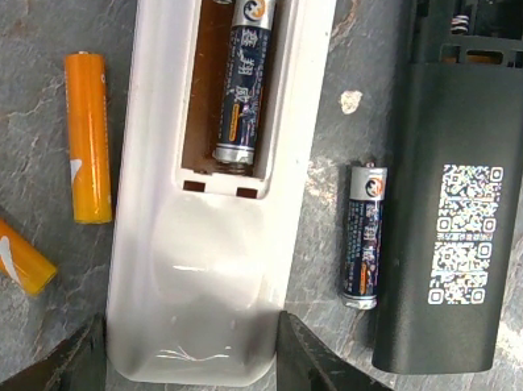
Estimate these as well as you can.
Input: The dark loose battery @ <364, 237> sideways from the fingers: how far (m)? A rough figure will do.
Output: right 0.05 meters
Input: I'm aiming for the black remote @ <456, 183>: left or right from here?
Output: right
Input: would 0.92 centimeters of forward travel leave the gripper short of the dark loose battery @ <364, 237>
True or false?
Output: true
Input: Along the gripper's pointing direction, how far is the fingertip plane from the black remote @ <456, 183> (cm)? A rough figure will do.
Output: 3 centimeters
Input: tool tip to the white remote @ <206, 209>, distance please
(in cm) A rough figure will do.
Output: 4 centimeters
